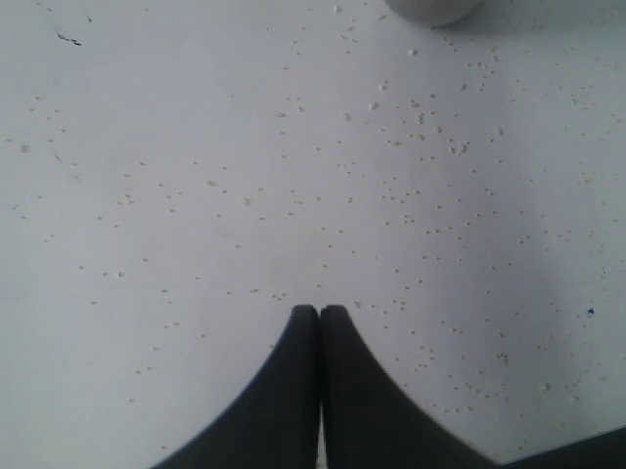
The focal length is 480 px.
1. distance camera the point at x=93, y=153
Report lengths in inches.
11.0
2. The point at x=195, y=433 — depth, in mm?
274
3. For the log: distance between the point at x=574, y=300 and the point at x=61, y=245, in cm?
31.5
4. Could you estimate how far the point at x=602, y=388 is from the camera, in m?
0.310
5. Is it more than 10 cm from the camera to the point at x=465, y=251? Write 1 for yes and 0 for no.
1
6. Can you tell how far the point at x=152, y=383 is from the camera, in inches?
10.8
